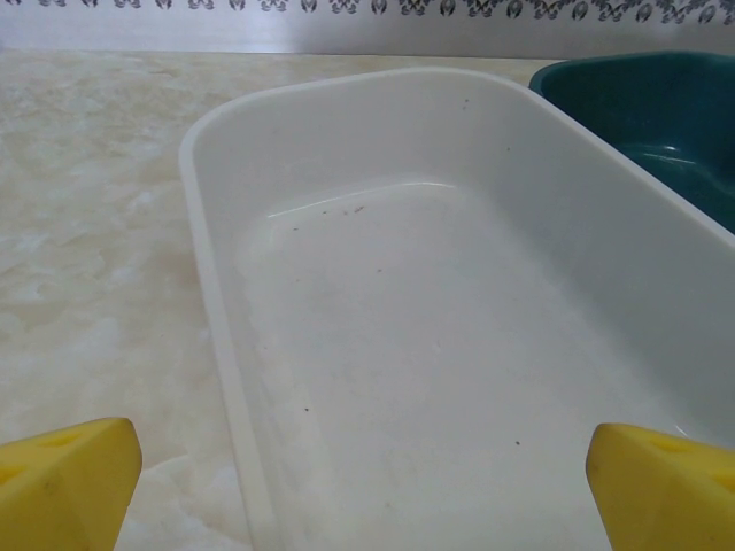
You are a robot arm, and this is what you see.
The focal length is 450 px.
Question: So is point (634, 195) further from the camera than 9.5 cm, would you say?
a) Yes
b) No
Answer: a

